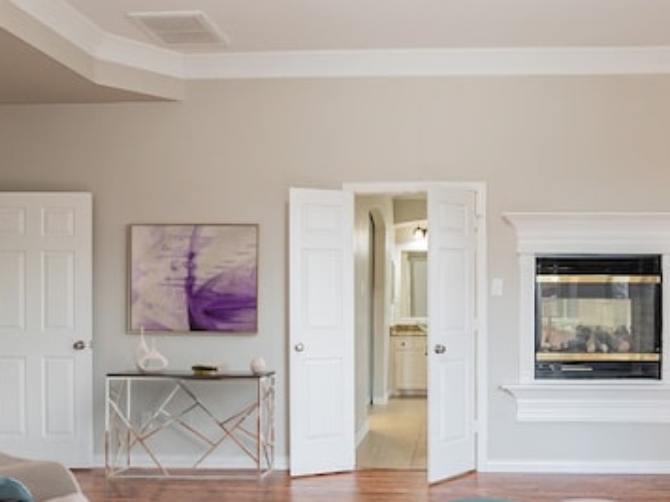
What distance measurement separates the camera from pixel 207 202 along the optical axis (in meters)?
5.37

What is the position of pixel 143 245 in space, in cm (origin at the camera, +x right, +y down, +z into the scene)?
(-137, -3, 537)

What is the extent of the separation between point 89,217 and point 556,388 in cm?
358

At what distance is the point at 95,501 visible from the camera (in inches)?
179

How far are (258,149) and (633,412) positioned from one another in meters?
3.33

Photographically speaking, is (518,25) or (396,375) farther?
(396,375)

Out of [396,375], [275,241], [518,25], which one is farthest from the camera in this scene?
[396,375]

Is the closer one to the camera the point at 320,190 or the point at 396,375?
the point at 320,190

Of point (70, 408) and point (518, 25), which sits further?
point (70, 408)

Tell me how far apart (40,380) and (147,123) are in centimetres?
203

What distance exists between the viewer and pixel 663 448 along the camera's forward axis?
184 inches

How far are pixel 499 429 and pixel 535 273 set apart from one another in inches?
45.9

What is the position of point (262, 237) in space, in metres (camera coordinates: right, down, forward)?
(-0.51, -0.09, 5.28)

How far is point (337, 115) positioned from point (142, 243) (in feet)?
5.61

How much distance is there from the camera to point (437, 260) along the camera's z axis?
4706 millimetres

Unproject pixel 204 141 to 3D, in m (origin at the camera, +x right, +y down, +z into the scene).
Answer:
(-0.94, -0.79, 5.38)

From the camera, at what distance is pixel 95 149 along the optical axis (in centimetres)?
552

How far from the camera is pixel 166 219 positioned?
5.40 meters

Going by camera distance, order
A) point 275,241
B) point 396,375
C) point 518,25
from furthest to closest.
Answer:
1. point 396,375
2. point 275,241
3. point 518,25

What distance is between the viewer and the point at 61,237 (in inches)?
212

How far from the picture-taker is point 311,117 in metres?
5.25

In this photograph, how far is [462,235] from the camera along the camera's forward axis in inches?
192

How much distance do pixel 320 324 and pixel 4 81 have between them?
264cm
